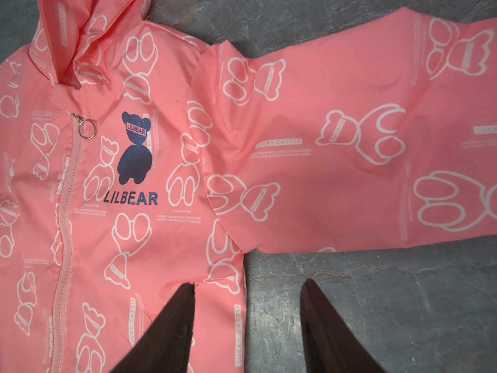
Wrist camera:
How far ahead of the fingertips is the zipper located at [60, 305], measured along the gripper's pointing direction? Answer in a sentence.
=> Only counting the approach direction, the zipper located at [60, 305] is forward of the fingertip plane by 8.3cm.
How far do I need to slide sideways to line up with the zipper located at [60, 305]? Answer in a sentence.
=> To be in line with the zipper located at [60, 305], the fingertips should slide 20.2cm to the left.
Which way should I jog the tool to line it up with the navy bear logo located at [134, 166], left or right? Answer in a sentence.
=> Relative to the gripper, the navy bear logo is on the left.
Estimate depth: the navy bear logo. Tell me briefly.
=> The navy bear logo sits 21.6cm from the camera.
In the eye-in-hand camera, how far vertically is the zipper located at [60, 305] from the gripper's approach line? Answer in a sentence.
=> The gripper-frame vertical offset from the gripper line to the zipper located at [60, 305] comes out to 12.5cm down.
